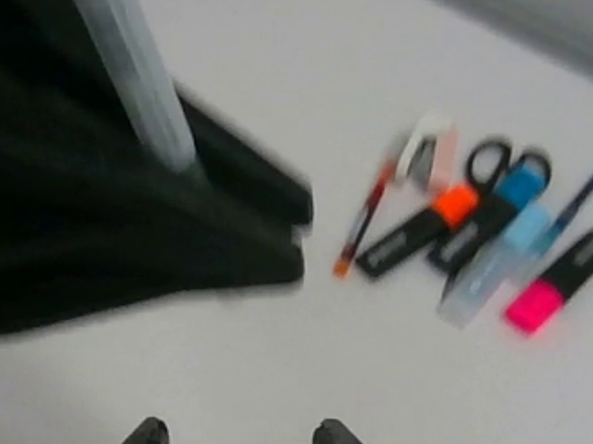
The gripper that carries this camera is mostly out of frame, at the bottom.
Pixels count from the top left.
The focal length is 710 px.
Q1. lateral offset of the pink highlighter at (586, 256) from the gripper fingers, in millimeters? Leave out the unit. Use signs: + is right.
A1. 244

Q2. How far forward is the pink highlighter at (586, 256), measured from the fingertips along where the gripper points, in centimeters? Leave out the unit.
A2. 28.6

